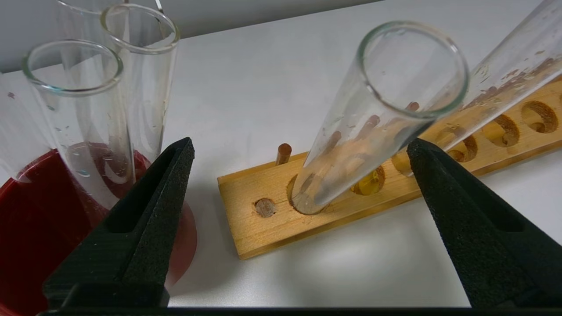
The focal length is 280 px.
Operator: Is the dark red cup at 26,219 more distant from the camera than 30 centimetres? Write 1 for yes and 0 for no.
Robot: 0
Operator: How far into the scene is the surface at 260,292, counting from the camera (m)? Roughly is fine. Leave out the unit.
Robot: 0.20
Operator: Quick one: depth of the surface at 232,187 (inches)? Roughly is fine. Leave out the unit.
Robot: 5
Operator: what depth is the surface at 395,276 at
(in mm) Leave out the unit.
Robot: 209
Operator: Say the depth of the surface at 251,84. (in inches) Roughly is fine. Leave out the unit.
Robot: 10
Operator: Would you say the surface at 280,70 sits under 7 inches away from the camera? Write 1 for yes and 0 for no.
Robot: 0
